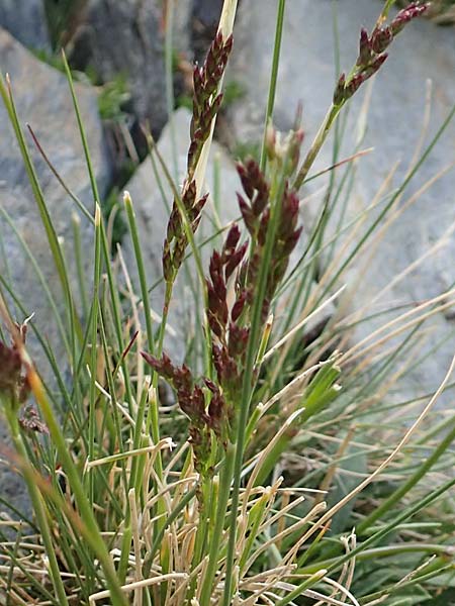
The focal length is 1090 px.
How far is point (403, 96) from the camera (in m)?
0.38
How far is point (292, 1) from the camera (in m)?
0.39
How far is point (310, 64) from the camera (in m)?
0.38
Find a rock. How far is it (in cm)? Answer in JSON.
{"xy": [159, 223], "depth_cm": 32.5}
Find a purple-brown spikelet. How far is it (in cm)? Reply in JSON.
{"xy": [196, 144], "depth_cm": 16.6}
